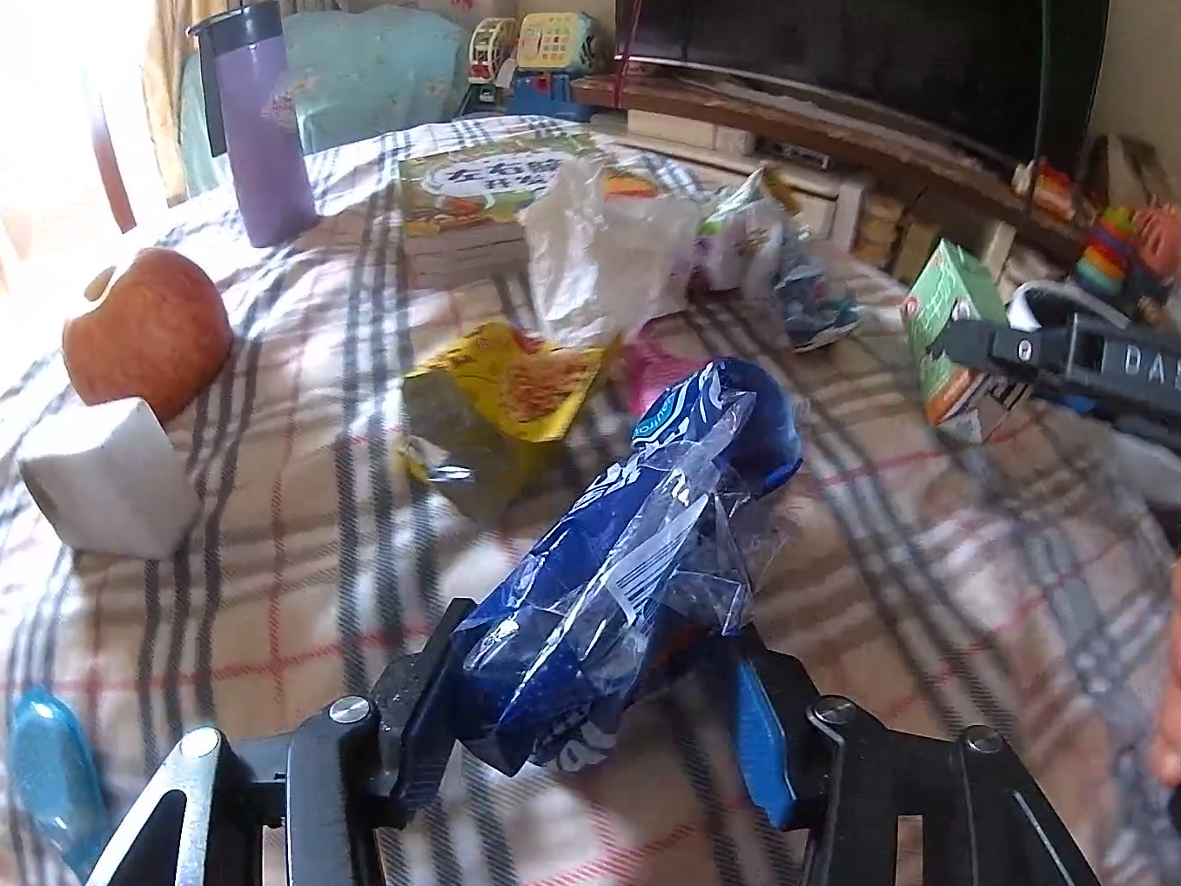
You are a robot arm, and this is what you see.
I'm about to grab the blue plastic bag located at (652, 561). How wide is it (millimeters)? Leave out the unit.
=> 36
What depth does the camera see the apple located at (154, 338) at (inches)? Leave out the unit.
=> 6.9
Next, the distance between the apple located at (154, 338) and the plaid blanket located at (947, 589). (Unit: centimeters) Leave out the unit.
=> 33.0
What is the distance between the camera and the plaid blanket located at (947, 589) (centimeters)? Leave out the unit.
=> 14.7
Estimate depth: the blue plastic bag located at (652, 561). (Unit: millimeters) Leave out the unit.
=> 97
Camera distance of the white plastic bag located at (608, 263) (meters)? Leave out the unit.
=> 0.182
